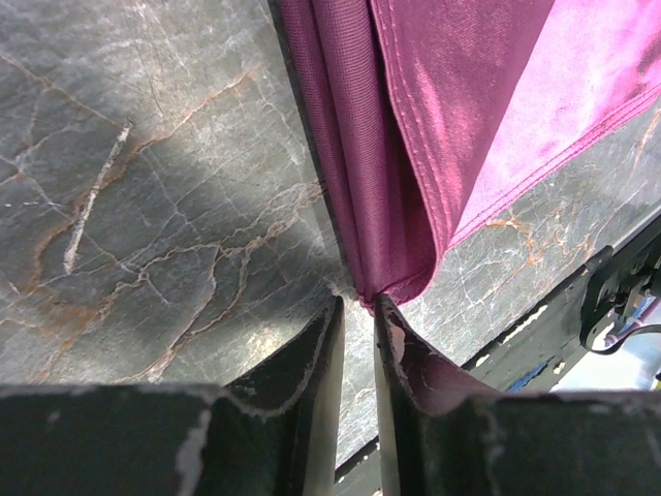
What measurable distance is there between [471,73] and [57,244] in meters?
0.12

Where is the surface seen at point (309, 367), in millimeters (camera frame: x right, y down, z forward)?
(-4, 23, 88)

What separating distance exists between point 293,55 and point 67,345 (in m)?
0.08

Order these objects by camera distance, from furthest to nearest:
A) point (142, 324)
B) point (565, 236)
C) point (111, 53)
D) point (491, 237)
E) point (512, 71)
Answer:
point (565, 236) > point (491, 237) > point (512, 71) > point (142, 324) > point (111, 53)

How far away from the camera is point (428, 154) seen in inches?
5.48

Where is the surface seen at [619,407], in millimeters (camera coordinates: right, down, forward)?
(21, 12, 31)

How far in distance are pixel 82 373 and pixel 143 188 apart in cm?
4.8

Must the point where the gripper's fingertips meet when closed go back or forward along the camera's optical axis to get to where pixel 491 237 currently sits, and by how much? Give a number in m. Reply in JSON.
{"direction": "forward", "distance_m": 0.045}

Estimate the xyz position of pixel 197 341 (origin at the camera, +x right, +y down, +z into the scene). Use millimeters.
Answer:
(-36, 26, 125)

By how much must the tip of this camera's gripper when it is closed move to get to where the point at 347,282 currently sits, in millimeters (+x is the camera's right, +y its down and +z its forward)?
(-3, -7, 2)

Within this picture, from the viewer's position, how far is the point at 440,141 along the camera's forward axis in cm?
14.0

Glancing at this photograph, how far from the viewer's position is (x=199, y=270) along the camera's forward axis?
0.12 metres

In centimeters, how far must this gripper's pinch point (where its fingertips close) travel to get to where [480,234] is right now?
7.3

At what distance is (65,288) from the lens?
9.9cm

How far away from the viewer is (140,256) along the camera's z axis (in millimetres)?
105

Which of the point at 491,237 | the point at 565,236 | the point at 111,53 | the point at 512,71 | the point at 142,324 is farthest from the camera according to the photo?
the point at 565,236

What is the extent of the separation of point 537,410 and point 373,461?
0.687 ft

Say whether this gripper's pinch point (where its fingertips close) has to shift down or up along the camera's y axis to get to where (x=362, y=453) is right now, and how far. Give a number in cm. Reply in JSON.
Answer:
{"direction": "down", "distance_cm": 7.8}

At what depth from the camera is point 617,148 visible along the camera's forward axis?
23.3 cm

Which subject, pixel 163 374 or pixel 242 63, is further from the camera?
pixel 163 374

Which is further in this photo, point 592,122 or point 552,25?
point 592,122

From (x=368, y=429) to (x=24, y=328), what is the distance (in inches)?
5.88

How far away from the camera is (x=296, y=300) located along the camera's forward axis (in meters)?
0.14

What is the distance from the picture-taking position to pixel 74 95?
85 millimetres

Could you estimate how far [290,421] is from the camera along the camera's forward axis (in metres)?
0.05

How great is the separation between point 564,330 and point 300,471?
30.5cm

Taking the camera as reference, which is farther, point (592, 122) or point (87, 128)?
point (592, 122)
